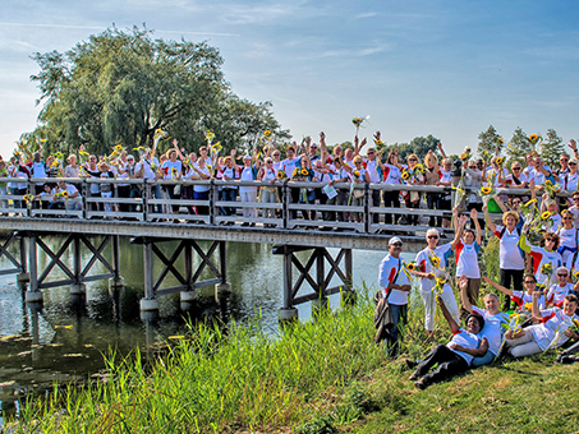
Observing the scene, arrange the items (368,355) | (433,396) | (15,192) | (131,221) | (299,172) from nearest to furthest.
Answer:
(433,396) → (368,355) → (299,172) → (131,221) → (15,192)

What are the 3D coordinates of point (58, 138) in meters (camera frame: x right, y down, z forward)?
(-12.22, -4.17, 35.54)

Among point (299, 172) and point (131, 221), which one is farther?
point (131, 221)

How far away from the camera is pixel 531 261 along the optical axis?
968 centimetres

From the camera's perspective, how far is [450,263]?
1061 centimetres

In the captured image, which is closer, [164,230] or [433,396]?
[433,396]

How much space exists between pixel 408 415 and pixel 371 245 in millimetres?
5851

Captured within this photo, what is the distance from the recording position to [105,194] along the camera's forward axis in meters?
17.4

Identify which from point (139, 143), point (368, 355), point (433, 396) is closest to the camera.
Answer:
point (433, 396)

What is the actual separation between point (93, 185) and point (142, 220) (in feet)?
7.15

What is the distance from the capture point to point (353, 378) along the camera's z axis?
8.03 meters

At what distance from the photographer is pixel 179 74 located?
36.0 meters

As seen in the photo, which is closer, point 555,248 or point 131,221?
point 555,248

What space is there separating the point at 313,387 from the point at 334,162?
21.4 ft

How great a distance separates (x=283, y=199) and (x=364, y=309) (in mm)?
4061

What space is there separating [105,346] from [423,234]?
700cm

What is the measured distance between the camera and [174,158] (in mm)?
15720

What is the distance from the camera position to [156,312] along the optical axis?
16788mm

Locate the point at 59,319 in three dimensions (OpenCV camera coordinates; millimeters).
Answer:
(-5650, 2535, 16516)

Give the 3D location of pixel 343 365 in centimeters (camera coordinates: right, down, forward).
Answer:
(68, 189, 825)

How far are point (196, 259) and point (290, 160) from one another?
557 inches

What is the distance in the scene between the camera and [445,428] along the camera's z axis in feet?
19.2

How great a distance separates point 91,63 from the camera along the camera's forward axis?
37.8m
